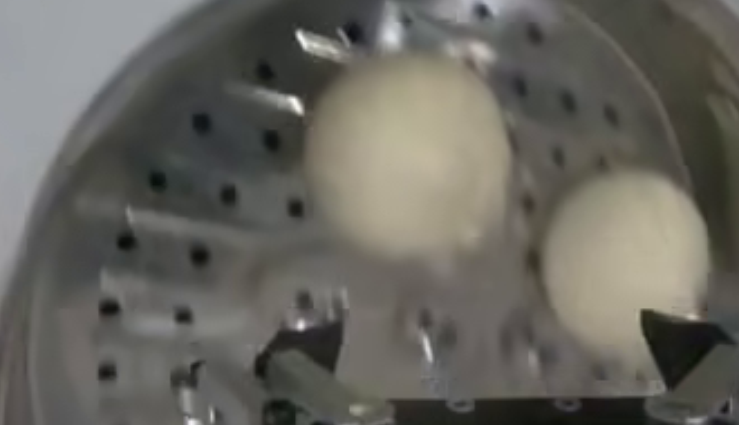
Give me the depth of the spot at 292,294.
Maybe 28.9 cm.

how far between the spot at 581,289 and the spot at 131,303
Around 17.2 cm, point to point.

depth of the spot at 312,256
The camera is 28.9 cm from the spot at 312,256.

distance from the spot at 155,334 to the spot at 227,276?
Around 3.1 cm.

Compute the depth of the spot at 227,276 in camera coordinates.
Maybe 28.1 cm.

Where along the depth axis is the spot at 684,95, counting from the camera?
That's 30.3 cm.

